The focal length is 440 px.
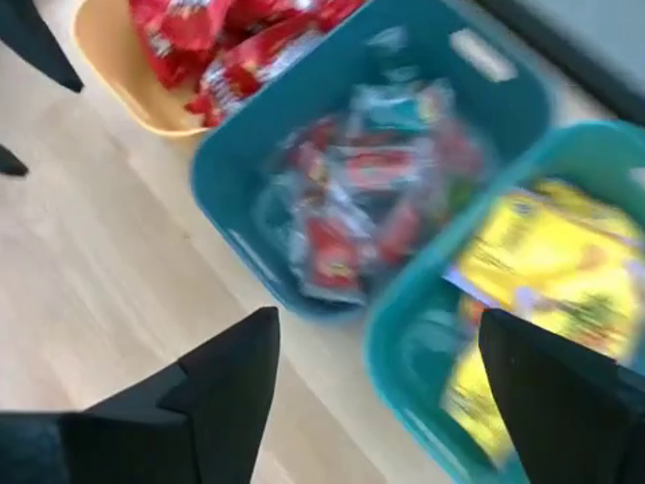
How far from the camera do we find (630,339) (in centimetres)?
24.9

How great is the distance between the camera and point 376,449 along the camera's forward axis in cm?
28.7

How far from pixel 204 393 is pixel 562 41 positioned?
1.209 feet

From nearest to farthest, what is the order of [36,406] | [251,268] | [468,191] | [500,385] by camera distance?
1. [500,385]
2. [251,268]
3. [468,191]
4. [36,406]

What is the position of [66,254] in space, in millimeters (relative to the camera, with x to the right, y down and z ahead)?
(-203, 10, 353)

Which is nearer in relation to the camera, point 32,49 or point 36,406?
point 32,49

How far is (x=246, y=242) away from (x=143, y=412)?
0.222m

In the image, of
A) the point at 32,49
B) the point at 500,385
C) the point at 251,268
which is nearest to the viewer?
the point at 500,385

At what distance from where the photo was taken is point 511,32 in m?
0.343

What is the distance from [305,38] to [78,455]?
0.313m

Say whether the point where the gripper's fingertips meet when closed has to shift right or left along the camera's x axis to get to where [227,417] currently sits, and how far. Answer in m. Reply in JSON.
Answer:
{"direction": "left", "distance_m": 0.030}

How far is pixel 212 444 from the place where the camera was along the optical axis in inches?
2.57

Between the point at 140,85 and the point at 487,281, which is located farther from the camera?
the point at 140,85

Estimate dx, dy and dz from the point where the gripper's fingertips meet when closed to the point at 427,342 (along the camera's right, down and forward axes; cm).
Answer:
(5.7, 4.8, 18.4)

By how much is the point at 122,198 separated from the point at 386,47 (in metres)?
0.235

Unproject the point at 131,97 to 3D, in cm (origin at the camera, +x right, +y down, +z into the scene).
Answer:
(-13.5, -10.2, 31.3)

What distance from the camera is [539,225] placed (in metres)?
0.249

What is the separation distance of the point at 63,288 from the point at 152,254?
0.075 meters

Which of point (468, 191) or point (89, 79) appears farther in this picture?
point (89, 79)

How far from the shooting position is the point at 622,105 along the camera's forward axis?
0.306 meters

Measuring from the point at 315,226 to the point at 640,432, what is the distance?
0.767 feet

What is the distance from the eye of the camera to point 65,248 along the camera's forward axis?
0.355m

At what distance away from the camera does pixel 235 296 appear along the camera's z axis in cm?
32.5

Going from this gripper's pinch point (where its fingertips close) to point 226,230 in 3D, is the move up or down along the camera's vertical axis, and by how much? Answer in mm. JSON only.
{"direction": "up", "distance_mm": 26}

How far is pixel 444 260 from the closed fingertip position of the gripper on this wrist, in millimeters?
153

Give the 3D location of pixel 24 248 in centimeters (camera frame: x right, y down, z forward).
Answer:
(-24.0, 0.5, 36.0)

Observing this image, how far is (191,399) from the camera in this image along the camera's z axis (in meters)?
0.061
